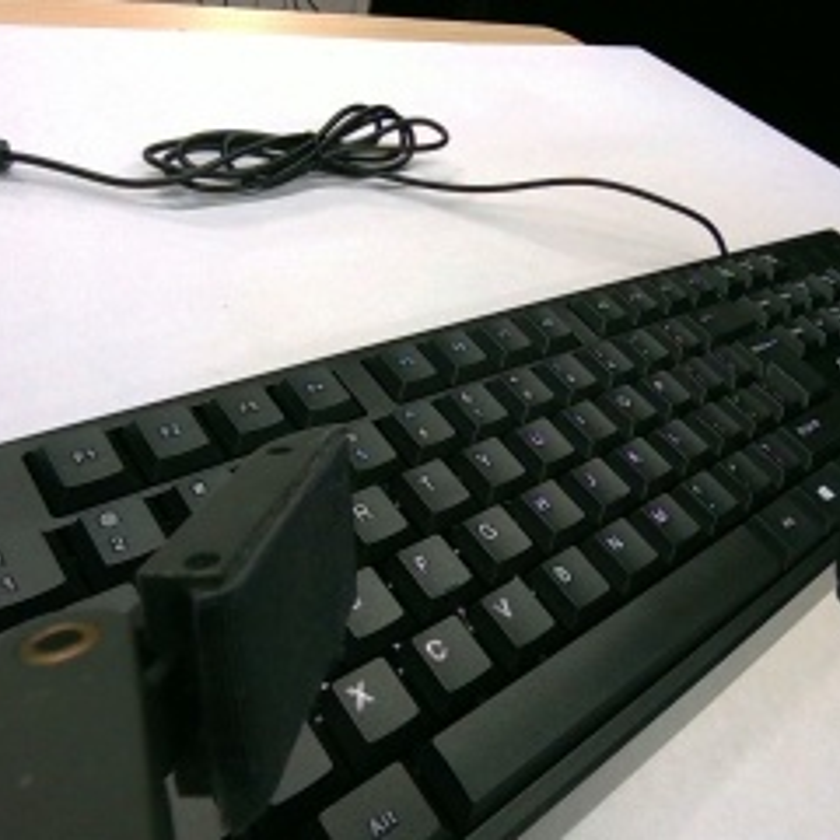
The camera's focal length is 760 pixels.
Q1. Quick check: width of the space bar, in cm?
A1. 1.6 centimeters

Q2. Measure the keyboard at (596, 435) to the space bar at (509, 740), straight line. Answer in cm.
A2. 9.3 centimeters

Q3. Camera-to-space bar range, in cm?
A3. 14.9 centimeters

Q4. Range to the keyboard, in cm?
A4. 21.8 centimeters

